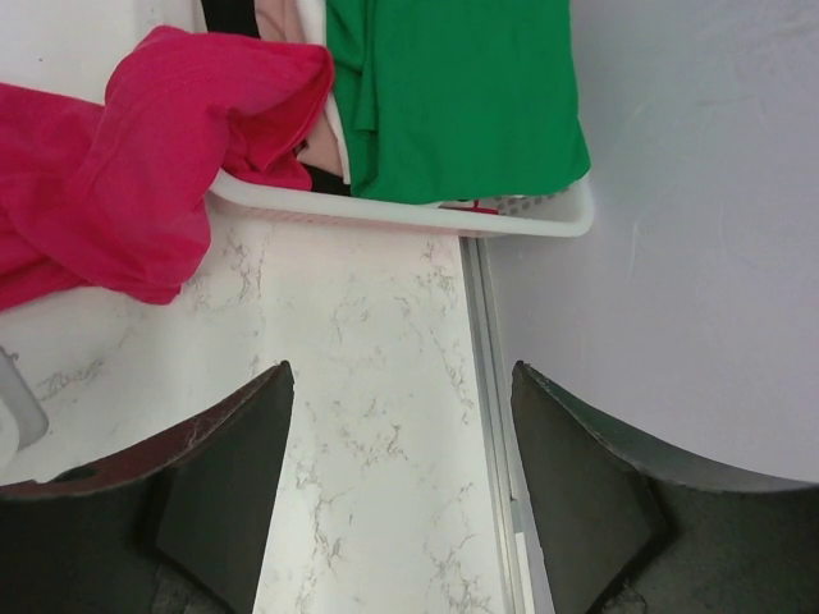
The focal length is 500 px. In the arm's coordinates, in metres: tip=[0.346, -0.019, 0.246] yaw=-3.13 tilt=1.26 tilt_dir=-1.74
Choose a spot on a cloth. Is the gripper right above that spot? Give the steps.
Cloth: at (104, 184)
Where the gripper would land: (234, 439)
Offset right in the image ≈ -0.102 m
Offset up in the image ≈ 0.139 m
Image right, in the arm's axes = (cos(yaw), sin(yaw)) = (cos(-3.13), sin(-3.13)) = (-1.000, -0.012)
Image up, in the arm's axes = (-sin(yaw), cos(yaw)) = (0.012, -1.000)
Move = offset right * image right + offset up * image up = -0.102 * (-1.000, -0.012) + 0.139 * (0.012, -1.000) = (0.104, -0.138) m
Goal = tip + move = (0.346, -0.019) + (0.104, -0.138) = (0.450, -0.157) m
Distance to move = sqrt(0.104^2 + (-0.138)^2) = 0.173 m
Lined up (within 0.02 m)? 0.173 >= 0.02, so no
